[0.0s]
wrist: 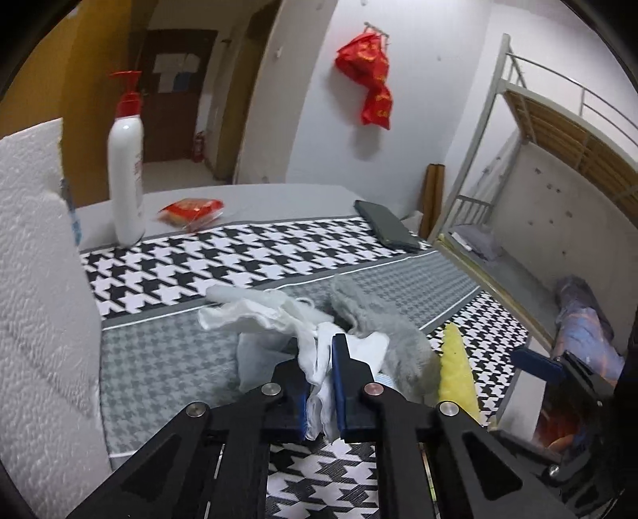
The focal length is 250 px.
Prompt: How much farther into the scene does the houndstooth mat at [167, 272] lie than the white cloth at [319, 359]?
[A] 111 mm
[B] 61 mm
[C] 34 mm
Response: [A]

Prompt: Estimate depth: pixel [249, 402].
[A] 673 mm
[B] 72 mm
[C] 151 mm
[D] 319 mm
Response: [B]

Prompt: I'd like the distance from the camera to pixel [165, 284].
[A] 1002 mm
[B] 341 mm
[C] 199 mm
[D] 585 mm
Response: [C]

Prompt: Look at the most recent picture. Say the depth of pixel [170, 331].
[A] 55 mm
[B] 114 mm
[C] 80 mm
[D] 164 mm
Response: [D]

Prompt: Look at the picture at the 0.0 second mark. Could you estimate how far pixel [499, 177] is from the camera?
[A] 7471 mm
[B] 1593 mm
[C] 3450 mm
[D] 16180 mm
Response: [B]

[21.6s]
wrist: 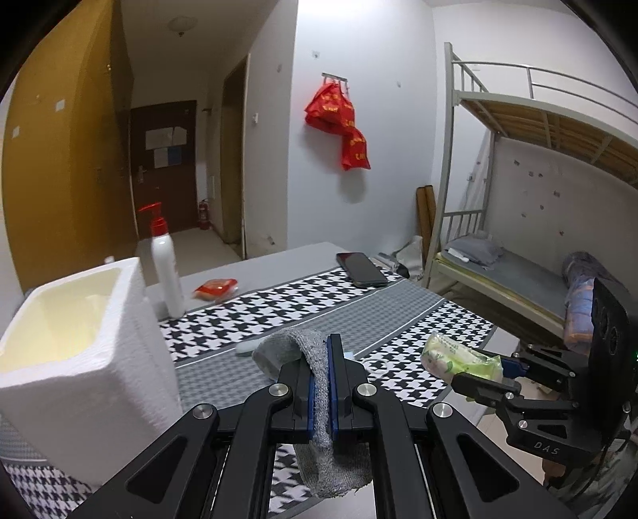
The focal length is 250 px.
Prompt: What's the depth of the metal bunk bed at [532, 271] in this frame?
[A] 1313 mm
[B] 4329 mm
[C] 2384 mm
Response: [A]

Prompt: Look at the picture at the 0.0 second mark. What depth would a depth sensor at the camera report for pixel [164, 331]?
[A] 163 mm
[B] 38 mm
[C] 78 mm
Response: [A]

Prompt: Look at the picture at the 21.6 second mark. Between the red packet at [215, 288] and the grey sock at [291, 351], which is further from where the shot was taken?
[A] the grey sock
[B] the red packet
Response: [B]

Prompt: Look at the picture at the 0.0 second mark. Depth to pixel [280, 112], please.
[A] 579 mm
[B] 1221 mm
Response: [B]

